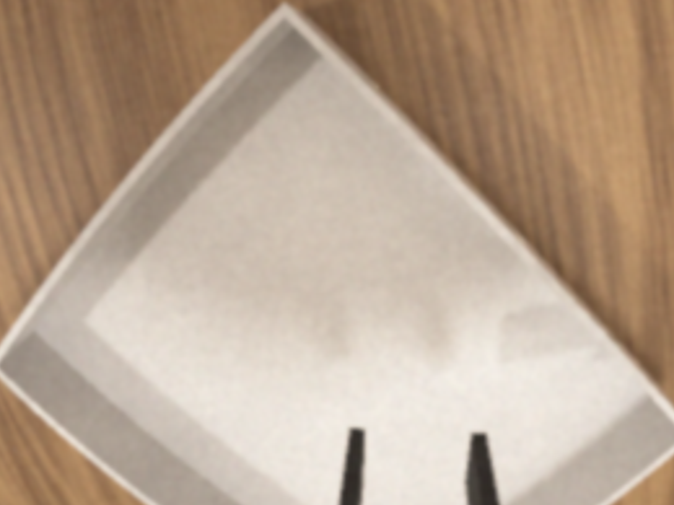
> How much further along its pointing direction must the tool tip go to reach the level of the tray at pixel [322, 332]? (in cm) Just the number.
3.9
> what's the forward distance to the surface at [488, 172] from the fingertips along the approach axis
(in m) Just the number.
0.044
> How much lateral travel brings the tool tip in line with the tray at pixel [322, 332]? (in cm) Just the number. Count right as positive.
-2.4
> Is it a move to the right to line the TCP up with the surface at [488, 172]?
yes
